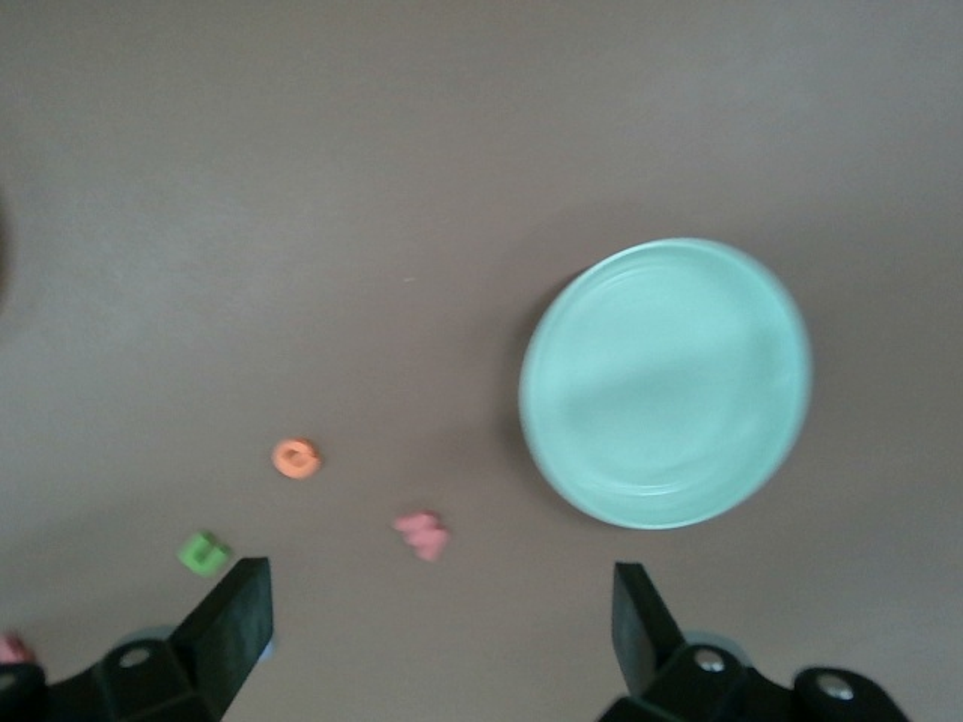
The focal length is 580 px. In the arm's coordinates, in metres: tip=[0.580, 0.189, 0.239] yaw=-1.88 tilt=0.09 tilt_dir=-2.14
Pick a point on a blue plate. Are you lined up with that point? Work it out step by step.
Blue plate: at (664, 394)
Going straight down, the gripper lands at: (436, 402)
Error right in the picture ≈ 0.161 m
Error up in the picture ≈ 0.001 m
Picture right, in the arm's axes = (cos(yaw), sin(yaw)) = (cos(-1.88), sin(-1.88)) = (-0.304, -0.953)
Picture up, in the arm's axes = (-sin(yaw), cos(yaw)) = (0.953, -0.304)
Move = error right × picture right + error up × picture up = 0.161 × (-0.304, -0.953) + 0.001 × (0.953, -0.304) = (-0.048, -0.154) m
Target = tip + move = (0.580, 0.189) + (-0.048, -0.154) = (0.532, 0.035) m
Distance to move = √((-0.048)² + (-0.154)²) = 0.161 m
Lined up (within 0.02 m)? 0.161 ≥ 0.02, so no
